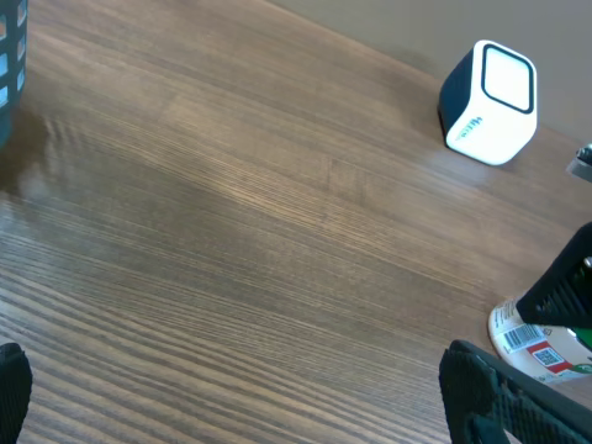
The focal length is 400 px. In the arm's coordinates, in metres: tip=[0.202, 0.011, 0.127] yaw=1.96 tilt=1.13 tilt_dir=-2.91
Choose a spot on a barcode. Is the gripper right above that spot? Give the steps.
Barcode: at (526, 334)
Going straight down, the gripper lands: below the image
Gap right in the image ≈ 0.263 m
Gap up in the image ≈ 0.081 m
Image right, in the arm's axes = (cos(yaw), sin(yaw)) = (cos(1.96), sin(1.96)) = (-0.379, 0.925)
Image up, in the arm's axes = (-sin(yaw), cos(yaw)) = (-0.925, -0.379)
Move = gap right × image right + gap up × image up = 0.263 × (-0.379, 0.925) + 0.081 × (-0.925, -0.379) = (-0.175, 0.213) m
Target = tip + move = (0.202, 0.011) + (-0.175, 0.213) = (0.027, 0.224) m
Distance to move = √((-0.175)² + 0.213²) = 0.276 m
Lined up (within 0.02 m)? 0.276 ≥ 0.02, so no
